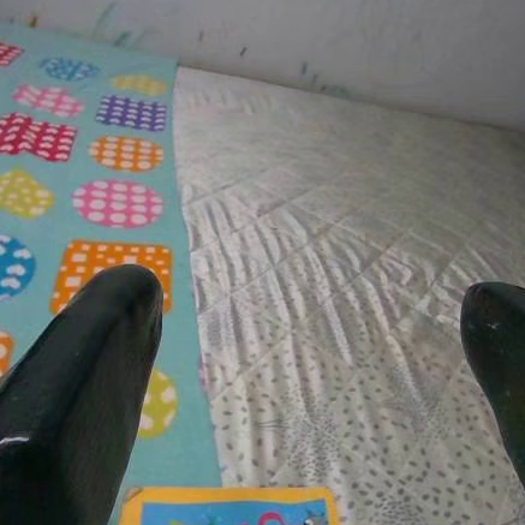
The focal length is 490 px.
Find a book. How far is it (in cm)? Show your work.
Location: (232, 523)
Endpoints: (120, 520), (339, 520)
Size in the image = 339 - 120 = 219 px
Physical size ≈ 17.4 cm
Depth = focal length * physical size / size in the image = 490 * 17.4 / 219 = 38.9 cm
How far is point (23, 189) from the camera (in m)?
0.67
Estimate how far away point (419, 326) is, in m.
0.65
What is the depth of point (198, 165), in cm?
85.3
